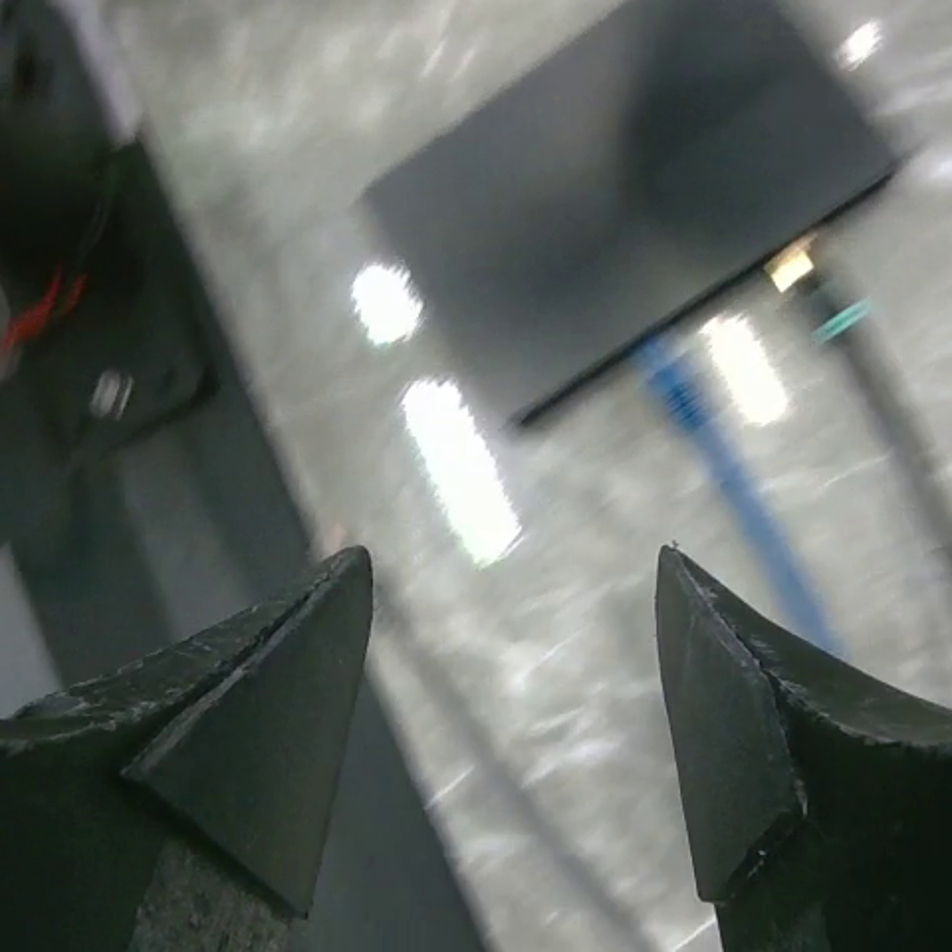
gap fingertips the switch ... 162 mm
